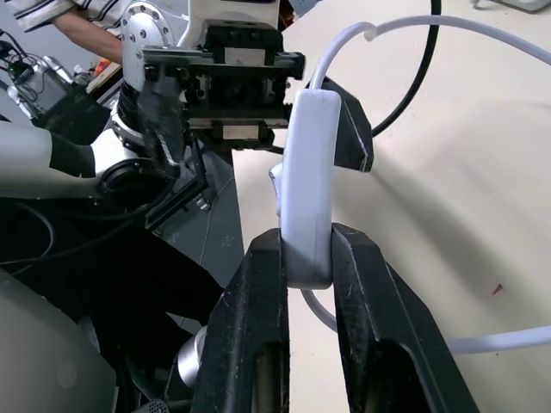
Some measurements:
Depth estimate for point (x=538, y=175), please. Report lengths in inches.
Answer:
Maybe 8.5 inches.
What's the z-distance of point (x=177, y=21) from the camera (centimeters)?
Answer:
Close to 23.0 centimeters.
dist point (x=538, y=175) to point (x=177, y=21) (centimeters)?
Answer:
Estimated: 25.9 centimeters.
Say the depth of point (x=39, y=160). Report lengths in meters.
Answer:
0.305 meters, roughly.
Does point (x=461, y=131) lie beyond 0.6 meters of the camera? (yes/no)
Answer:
No.
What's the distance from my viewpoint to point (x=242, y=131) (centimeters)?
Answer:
Maybe 18.0 centimeters.
